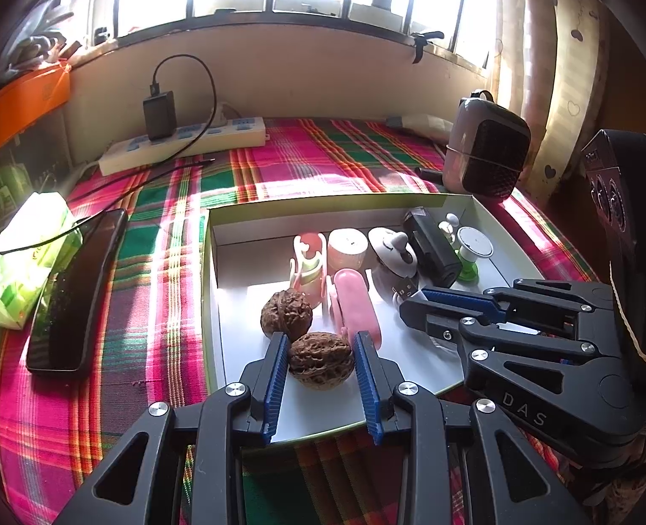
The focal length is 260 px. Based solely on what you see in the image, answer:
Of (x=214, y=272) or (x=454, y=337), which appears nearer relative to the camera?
(x=454, y=337)

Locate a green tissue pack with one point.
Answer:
(24, 256)

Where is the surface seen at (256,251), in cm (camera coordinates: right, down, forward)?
(-4.9, -0.9, 18.7)

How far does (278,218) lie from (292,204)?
1.5 cm

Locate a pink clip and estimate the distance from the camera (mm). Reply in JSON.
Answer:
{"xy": [354, 302], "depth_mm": 137}

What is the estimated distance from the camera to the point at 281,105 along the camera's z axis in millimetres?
424

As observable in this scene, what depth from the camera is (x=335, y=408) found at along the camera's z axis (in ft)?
0.386

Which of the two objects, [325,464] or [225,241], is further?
[225,241]

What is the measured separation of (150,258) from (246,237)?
0.080 meters

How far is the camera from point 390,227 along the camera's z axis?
22.2 cm

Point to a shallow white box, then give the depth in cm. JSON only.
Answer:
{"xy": [244, 264], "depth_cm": 17.6}

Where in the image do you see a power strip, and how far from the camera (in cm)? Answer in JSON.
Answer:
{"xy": [181, 144], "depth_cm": 28.7}

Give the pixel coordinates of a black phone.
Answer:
(79,289)

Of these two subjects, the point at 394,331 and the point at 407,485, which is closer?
the point at 407,485

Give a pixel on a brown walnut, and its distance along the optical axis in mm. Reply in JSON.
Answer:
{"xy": [318, 361], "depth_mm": 107}

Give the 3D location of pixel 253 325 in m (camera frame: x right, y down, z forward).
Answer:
(-0.041, 0.037, 0.145)

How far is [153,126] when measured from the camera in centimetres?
27.1

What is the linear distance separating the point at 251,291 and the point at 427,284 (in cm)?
12.6

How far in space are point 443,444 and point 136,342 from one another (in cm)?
16.7

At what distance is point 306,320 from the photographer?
0.131 meters

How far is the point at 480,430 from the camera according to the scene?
5.3 centimetres

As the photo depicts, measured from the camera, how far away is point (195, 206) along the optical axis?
0.728 ft

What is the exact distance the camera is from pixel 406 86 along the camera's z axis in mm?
449
